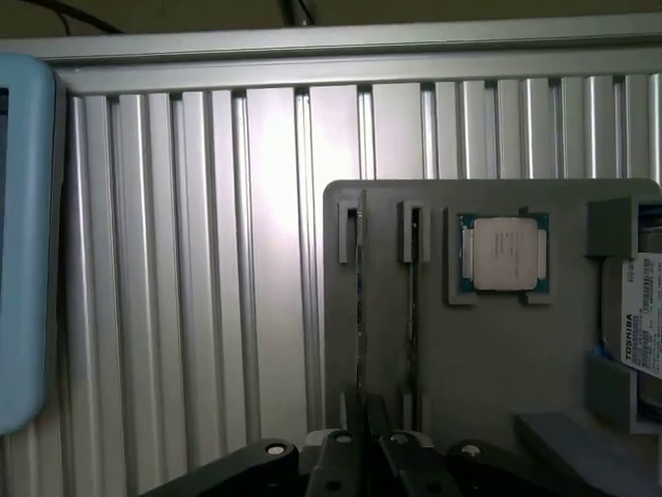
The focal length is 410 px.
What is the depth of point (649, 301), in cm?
20.5
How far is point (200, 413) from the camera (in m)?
0.260
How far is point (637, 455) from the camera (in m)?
0.254
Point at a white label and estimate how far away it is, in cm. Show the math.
Position in the image: (642, 273)
Edge pixels: (641, 254), (641, 371)
Size in pixels = 371 - 254 = 117 px
Physical size ≈ 6.1 cm
Distance = focal length * physical size / size in pixels = 410 * 6.1 / 117 = 21.4 cm
